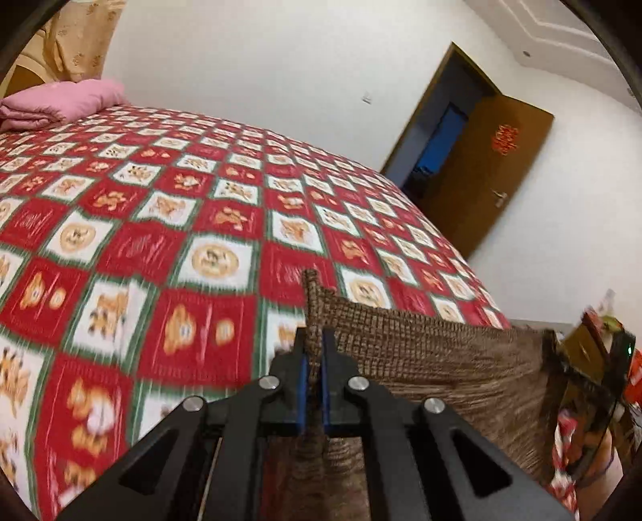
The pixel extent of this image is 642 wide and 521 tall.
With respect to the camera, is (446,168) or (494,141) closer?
(494,141)

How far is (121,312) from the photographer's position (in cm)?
17.1

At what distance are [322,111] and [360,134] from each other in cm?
38.6

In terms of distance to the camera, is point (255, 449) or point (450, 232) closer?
point (255, 449)

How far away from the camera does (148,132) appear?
0.493m

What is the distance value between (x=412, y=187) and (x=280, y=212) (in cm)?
409.4

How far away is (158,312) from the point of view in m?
0.189

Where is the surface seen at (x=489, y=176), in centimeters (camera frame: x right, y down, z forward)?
(165.5, -93.4, 176.5)

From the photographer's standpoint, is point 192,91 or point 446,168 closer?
point 192,91

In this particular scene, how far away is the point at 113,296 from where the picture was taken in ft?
0.584

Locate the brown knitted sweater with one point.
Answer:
[433, 361]

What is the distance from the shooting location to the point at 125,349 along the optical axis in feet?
0.495

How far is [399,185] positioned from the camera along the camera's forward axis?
12.935 feet

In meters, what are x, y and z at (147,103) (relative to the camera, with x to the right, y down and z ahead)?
(-1.183, -1.221, 1.129)

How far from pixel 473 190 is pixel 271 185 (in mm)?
2307

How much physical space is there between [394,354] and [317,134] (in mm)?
1974

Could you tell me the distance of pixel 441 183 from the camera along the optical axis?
2.371 m

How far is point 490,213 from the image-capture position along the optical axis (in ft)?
5.856
